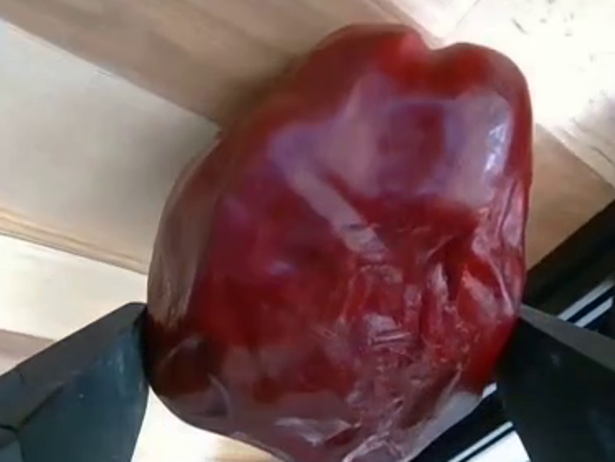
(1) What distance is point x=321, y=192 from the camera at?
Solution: 86 millimetres.
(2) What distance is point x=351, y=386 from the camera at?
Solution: 91 millimetres.
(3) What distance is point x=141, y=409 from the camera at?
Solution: 95 millimetres.
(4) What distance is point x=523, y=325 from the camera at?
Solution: 96 millimetres.
